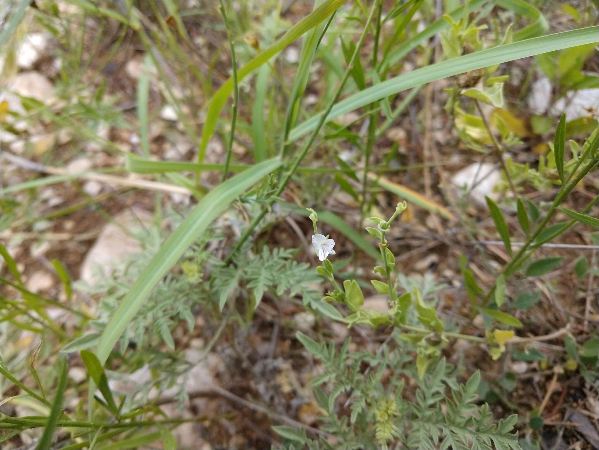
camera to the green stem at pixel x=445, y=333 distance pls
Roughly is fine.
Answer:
Estimated at 28 centimeters.
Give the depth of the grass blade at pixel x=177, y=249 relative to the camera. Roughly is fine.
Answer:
It's roughly 25 centimeters from the lens.
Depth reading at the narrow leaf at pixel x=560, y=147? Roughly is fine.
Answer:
The camera is 23 centimeters from the narrow leaf at pixel x=560, y=147.
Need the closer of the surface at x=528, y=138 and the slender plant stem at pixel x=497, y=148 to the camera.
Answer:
Looks like the slender plant stem at pixel x=497, y=148.
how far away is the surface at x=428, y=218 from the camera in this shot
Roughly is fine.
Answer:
Somewhere near 42 centimeters.
